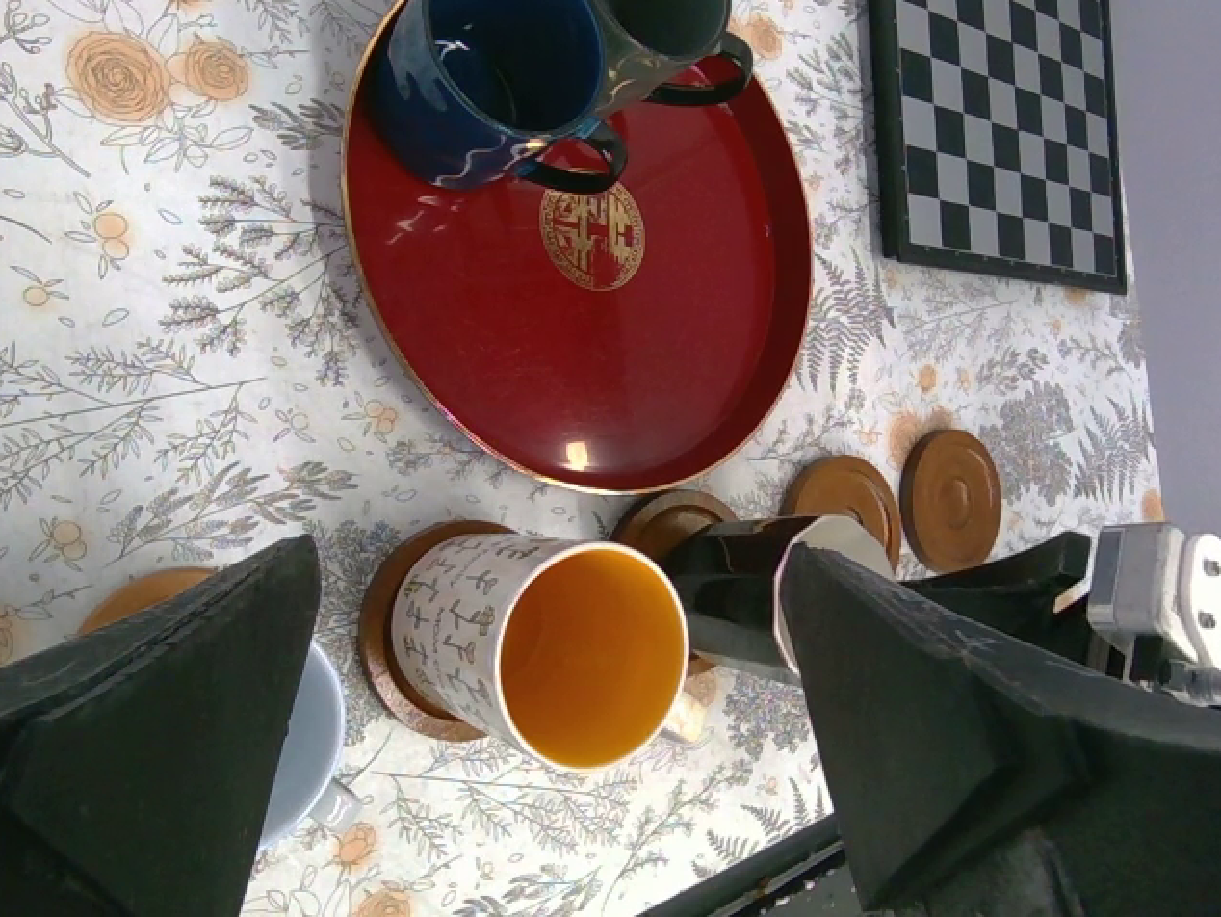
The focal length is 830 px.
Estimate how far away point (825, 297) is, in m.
0.571
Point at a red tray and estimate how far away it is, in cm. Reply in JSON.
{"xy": [592, 318], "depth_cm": 46.7}
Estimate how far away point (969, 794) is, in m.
0.084
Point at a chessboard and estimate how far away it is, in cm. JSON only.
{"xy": [1000, 180], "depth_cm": 64.7}
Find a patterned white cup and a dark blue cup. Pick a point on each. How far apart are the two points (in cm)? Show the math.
Patterned white cup: pixel (540, 642), depth ≈ 39.9 cm
Dark blue cup: pixel (490, 79), depth ≈ 43.4 cm
Offset across the image ≈ 28.9 cm
Depth offset = 43.4 - 39.9 = 3.5 cm
Total distance = sqrt(offset across the image^2 + depth offset^2) = sqrt(28.9^2 + 3.5^2) = 29.1 cm
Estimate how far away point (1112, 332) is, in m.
0.765
